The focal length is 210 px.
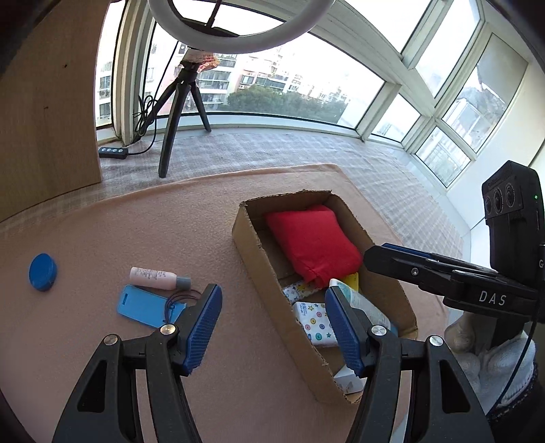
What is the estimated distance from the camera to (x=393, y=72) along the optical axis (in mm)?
502

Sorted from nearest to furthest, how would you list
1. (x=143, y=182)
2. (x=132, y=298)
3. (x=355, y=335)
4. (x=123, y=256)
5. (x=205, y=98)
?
(x=355, y=335) → (x=132, y=298) → (x=123, y=256) → (x=143, y=182) → (x=205, y=98)

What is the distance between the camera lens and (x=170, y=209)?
0.27 meters

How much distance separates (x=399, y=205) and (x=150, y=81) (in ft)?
2.31

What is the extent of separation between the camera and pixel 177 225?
0.26 metres

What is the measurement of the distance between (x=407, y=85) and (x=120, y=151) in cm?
102.7

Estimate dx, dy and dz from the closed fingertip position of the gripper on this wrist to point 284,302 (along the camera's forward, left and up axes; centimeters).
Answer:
(5.7, -1.1, -3.1)

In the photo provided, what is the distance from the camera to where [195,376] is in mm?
162

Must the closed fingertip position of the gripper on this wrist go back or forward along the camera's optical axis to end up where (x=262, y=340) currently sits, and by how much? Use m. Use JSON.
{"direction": "forward", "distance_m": 0.080}

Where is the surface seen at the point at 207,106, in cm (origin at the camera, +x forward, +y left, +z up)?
(42.5, 16.0, 30.5)

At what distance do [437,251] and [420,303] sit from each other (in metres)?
0.28

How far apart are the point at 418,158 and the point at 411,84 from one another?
2.504 ft

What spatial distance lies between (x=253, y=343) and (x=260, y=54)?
1.891ft

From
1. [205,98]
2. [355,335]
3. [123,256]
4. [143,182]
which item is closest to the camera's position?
[355,335]

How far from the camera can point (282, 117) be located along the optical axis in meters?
0.57

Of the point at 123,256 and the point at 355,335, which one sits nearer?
the point at 355,335

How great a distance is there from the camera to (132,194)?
25.3 centimetres

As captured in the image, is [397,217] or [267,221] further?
[397,217]

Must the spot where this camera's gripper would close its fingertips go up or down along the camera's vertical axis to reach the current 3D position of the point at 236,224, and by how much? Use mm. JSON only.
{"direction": "up", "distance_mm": 44}

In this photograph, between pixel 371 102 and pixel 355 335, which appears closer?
pixel 355 335

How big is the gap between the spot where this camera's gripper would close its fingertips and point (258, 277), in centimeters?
10.2

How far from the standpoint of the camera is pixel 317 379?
168 mm

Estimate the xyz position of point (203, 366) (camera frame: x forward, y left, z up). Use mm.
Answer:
(171, 70, -136)

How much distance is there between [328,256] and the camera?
0.817ft

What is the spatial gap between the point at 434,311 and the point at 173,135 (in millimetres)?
613

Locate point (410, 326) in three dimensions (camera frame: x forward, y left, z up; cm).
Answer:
(22.7, -19.4, -13.4)

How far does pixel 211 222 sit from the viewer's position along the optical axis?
282mm
